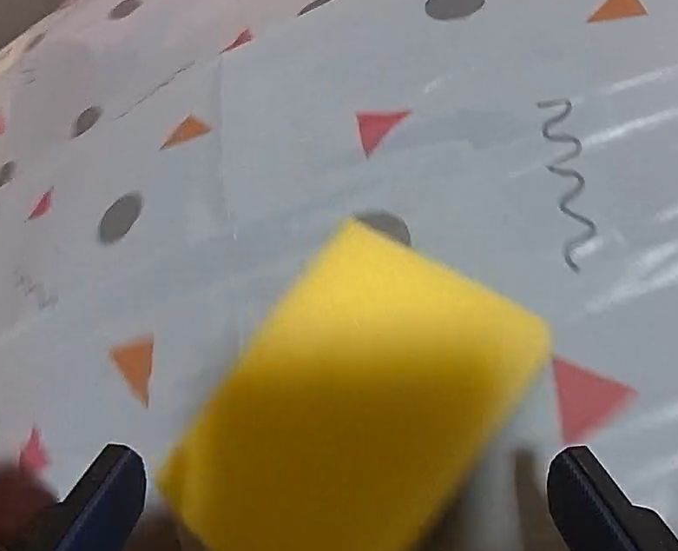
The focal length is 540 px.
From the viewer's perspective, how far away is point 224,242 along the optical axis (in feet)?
0.717

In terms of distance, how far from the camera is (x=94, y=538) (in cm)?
8.3

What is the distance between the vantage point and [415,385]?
5.12 inches

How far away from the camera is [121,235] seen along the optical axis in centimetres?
25.5

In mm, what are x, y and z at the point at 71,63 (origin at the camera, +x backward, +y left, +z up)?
(-412, 240, 193)

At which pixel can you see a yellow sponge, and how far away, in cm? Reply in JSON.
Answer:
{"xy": [358, 421], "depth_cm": 13.1}

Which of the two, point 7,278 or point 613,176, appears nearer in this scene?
point 613,176

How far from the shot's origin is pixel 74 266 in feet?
0.858

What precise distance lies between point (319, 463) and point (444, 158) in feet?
0.395

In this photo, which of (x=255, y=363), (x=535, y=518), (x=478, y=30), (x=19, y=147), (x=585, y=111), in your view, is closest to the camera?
(x=535, y=518)

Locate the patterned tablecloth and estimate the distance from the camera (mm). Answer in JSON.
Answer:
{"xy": [652, 109], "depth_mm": 167}

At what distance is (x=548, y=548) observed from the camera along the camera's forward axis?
0.121m

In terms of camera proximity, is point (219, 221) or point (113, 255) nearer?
point (219, 221)

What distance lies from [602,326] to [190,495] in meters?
0.130

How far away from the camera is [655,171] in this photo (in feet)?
0.516

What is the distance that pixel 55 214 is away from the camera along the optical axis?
0.991ft

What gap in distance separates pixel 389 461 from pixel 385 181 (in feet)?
0.365

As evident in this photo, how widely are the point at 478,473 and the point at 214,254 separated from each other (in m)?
0.136

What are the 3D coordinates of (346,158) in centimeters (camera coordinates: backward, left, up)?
(-21.4, -0.3, 4.7)
